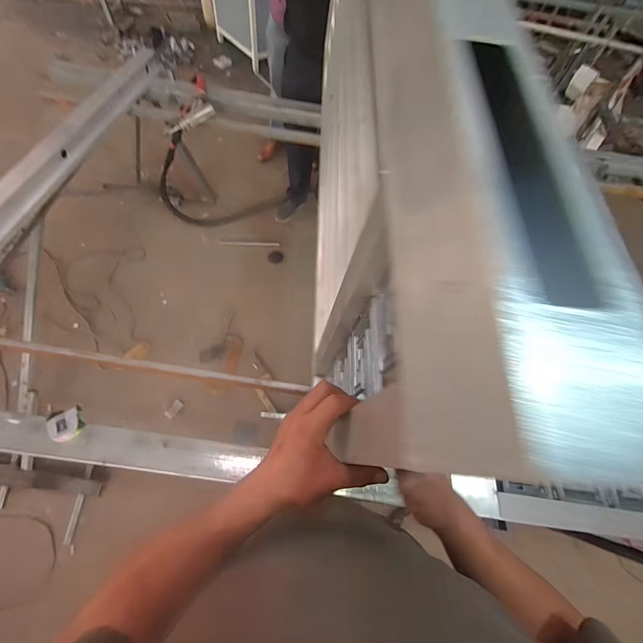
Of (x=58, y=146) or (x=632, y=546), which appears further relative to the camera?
(x=632, y=546)

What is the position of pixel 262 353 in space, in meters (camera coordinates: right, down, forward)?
(-0.328, 0.170, 1.773)

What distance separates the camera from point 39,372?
152.1 centimetres

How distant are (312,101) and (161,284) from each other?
4.181 feet

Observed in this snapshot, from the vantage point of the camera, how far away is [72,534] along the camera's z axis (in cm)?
132.7

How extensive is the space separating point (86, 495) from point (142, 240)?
145.0 centimetres

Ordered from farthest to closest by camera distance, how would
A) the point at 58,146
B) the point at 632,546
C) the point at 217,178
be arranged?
the point at 217,178
the point at 632,546
the point at 58,146

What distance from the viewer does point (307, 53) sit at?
4.372ft

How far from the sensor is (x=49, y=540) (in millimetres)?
1318

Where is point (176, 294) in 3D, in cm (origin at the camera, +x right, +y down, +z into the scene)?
(-84.7, -15.9, 186.1)

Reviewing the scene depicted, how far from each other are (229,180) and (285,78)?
0.939m

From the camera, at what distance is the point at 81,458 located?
717 millimetres

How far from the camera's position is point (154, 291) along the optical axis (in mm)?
1855

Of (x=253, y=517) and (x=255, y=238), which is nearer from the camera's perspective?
(x=253, y=517)

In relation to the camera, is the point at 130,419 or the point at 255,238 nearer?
the point at 130,419

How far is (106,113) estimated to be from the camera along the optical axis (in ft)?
4.075

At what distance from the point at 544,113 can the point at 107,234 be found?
98.77 inches

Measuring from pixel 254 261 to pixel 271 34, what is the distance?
1398mm

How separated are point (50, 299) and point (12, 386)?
0.495 metres

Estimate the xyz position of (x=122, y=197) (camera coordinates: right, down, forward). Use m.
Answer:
(-1.389, -0.865, 2.182)

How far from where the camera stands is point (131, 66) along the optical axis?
129.5 centimetres

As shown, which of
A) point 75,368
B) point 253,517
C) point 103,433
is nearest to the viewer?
point 253,517

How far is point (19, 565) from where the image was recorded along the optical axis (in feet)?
4.196
